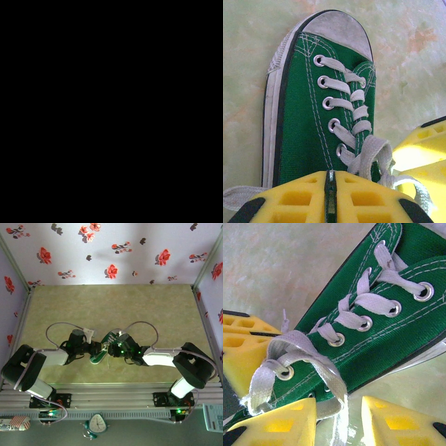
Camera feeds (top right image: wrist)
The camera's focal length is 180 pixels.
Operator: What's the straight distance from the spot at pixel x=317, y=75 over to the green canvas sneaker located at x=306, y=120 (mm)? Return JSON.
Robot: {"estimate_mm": 35}
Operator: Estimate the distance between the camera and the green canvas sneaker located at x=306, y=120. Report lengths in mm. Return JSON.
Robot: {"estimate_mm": 117}
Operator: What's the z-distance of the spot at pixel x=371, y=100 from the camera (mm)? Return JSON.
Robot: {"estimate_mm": 147}
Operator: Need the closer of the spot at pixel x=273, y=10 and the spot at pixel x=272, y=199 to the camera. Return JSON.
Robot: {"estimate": "spot at pixel x=272, y=199"}
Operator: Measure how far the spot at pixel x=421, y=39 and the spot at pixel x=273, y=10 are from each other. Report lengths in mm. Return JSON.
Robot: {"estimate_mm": 287}
